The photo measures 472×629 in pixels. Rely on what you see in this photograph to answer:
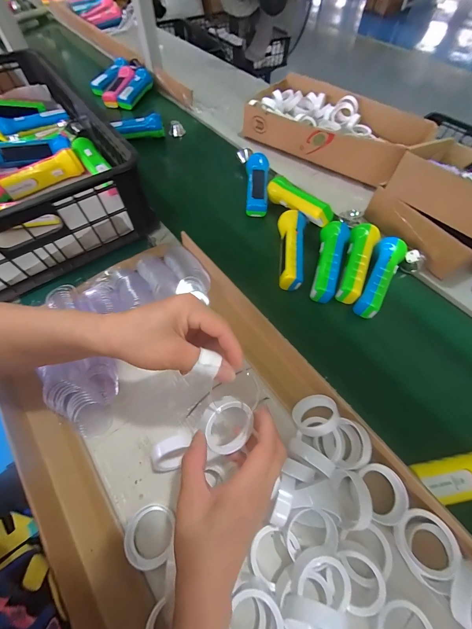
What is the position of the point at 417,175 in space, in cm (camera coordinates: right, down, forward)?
(31.0, -23.8, 43.6)

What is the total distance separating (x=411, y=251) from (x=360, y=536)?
438mm

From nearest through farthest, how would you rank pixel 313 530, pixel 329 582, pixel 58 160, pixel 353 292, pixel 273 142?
pixel 329 582 < pixel 313 530 < pixel 353 292 < pixel 58 160 < pixel 273 142

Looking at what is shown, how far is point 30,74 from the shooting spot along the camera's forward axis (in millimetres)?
610

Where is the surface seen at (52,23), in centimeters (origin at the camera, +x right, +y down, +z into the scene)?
(-79.2, -125.4, 110.2)

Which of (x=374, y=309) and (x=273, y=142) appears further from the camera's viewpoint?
(x=273, y=142)

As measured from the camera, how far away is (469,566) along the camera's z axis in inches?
9.62

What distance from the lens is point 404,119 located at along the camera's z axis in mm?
631

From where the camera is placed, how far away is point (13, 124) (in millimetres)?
602

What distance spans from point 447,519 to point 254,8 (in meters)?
1.352

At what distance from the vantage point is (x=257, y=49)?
948 mm

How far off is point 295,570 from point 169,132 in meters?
0.901

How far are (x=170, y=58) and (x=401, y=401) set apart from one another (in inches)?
51.60

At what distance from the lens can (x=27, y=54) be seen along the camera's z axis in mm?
575

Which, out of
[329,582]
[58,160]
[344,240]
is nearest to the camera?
[329,582]

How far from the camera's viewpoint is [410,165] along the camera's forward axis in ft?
1.425

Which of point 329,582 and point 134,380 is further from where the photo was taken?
point 134,380

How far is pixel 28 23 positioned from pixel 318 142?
58.00 inches

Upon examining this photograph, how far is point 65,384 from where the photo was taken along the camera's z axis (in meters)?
0.337

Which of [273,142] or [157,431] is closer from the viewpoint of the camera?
[157,431]

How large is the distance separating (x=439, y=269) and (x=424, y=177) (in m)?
0.164

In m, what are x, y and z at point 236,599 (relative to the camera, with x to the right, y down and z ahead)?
(0.001, 0.258, 0.232)

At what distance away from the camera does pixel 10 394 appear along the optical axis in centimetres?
35.0
